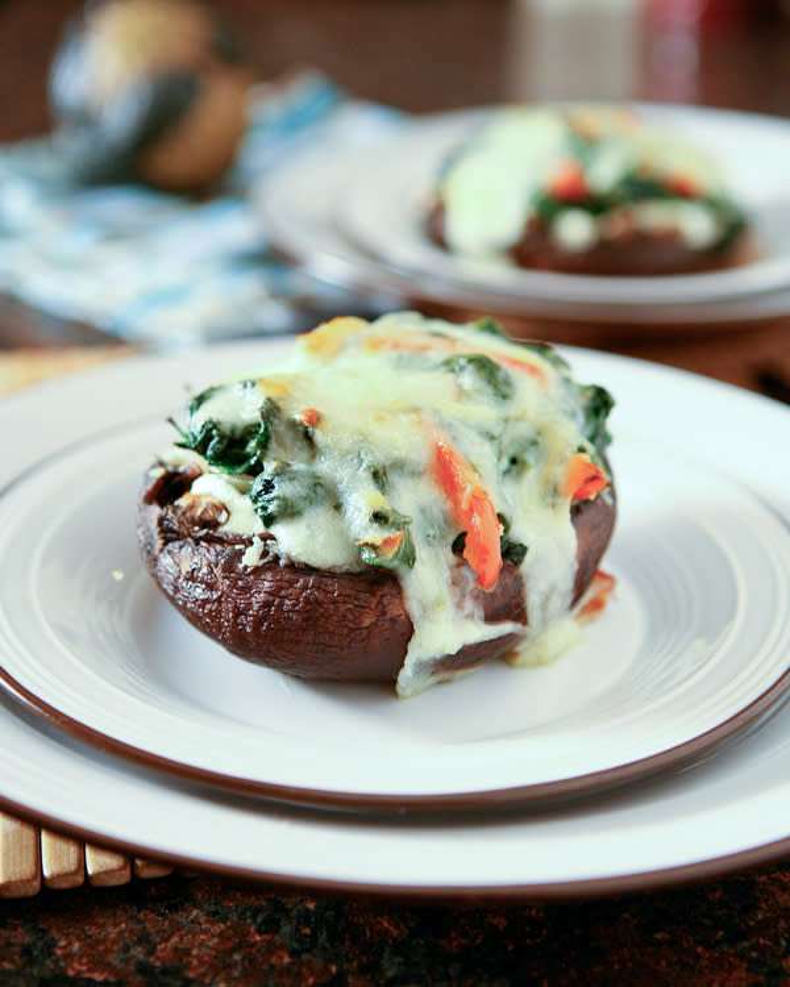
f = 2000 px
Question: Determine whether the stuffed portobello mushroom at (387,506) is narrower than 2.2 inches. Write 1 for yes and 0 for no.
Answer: 0

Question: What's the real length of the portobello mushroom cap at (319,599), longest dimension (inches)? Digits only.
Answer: 3.3

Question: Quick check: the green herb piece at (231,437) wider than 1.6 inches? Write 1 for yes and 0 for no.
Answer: 0

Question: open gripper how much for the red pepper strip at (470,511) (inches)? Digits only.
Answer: 0.3

